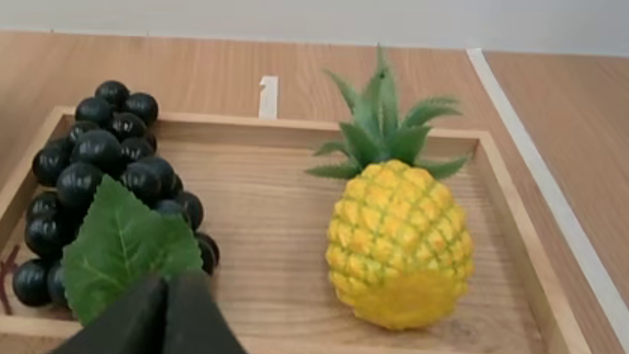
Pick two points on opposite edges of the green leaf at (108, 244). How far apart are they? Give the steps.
True size ≈ 4.7 cm
Edge pixels: (62, 266), (177, 212)
Size in pixels = √((177 − 62)² + (266 − 212)²) = 127 px
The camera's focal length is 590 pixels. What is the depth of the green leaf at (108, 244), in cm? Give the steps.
Distance = focal length × true size / size in pixels = 590 × 4.7 / 127 = 21.8 cm
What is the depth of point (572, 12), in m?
0.45
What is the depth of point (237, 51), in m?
0.47
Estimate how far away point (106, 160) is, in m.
0.25
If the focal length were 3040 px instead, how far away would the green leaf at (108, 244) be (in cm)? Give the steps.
Distance = focal length × true size / size in pixels = 3040 × 4.7 / 127 = 112.5 cm
